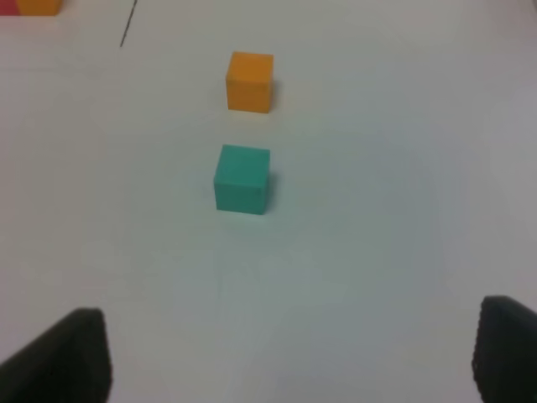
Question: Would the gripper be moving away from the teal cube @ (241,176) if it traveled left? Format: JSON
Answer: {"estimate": false}

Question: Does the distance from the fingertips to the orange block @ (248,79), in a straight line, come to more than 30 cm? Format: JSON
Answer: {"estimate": true}

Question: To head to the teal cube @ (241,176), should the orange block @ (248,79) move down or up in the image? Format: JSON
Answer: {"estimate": "down"}

